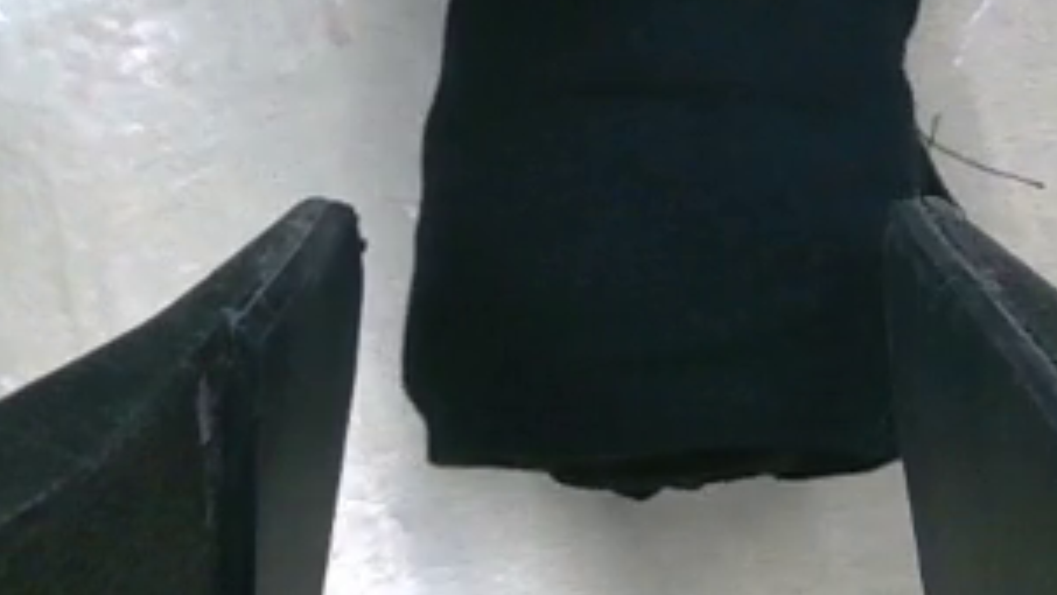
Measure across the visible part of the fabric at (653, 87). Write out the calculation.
True size ≈ 5.3 cm
Opposite edges: (442, 66), (912, 113)
Size in pixels = sqrt((912 - 442)^2 + (113 - 66)^2) = 472 px
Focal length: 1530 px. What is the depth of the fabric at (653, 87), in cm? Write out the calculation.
Depth = focal length * true size / size in pixels = 1530 * 5.3 / 472 = 17.2 cm
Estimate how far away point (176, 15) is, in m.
0.208
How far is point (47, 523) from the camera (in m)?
0.073
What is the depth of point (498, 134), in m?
0.163
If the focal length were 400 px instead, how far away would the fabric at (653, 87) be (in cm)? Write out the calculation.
Depth = focal length * true size / size in pixels = 400 * 5.3 / 472 = 4.5 cm
